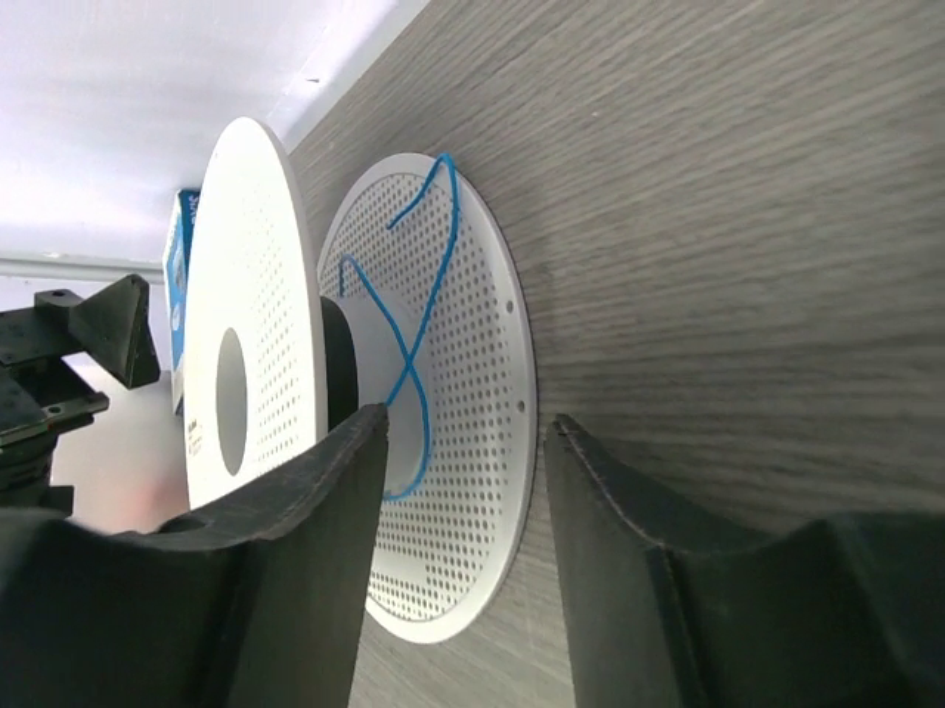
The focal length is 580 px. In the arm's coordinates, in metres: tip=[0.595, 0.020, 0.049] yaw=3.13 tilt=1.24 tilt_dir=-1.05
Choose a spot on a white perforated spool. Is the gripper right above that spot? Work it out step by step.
White perforated spool: at (448, 539)
Going straight down, the gripper lands at: (549, 421)
Error right in the image ≈ -0.056 m
Error up in the image ≈ -0.045 m
Image right, in the arm's axes = (cos(yaw), sin(yaw)) = (cos(3.13), sin(3.13)) = (-1.000, 0.012)
Image up, in the arm's axes = (-sin(yaw), cos(yaw)) = (-0.012, -1.000)
Move = error right · image right + error up · image up = -0.056 · (-1.000, 0.012) + (-0.045) · (-0.012, -1.000) = (0.057, 0.044) m
Target = tip + move = (0.595, 0.020) + (0.057, 0.044) = (0.652, 0.064) m
Length of the move = √(0.057² + 0.044²) = 0.072 m
Lined up (within 0.02 m)? 0.072 ≥ 0.02, so no
